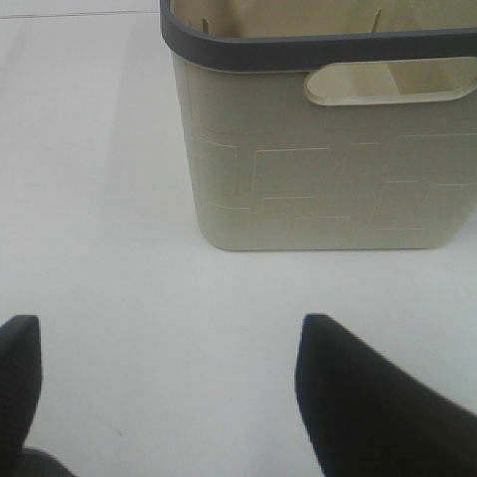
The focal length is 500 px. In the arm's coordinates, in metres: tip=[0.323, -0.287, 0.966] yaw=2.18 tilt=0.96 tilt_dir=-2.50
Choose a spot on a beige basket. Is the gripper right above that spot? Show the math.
Beige basket: pixel (317, 169)
Spot straight below the gripper: below the picture
Gap right in the picture ~ 0.100 m
Gap up in the picture ~ 0.178 m
Picture right, in the arm's axes = (cos(yaw), sin(yaw)) = (cos(2.18), sin(2.18)) = (-0.572, 0.820)
Picture up, in the arm's axes = (-sin(yaw), cos(yaw)) = (-0.820, -0.572)
Move = gap right * picture right + gap up * picture up = 0.100 * (-0.572, 0.820) + 0.178 * (-0.820, -0.572) = (-0.203, -0.020) m
Target = tip + move = (0.323, -0.287) + (-0.203, -0.020) = (0.120, -0.307) m
Distance to move = sqrt((-0.203)**2 + (-0.020)**2) = 0.204 m
Lined up (within 0.02 m)? 0.204 >= 0.02, so no
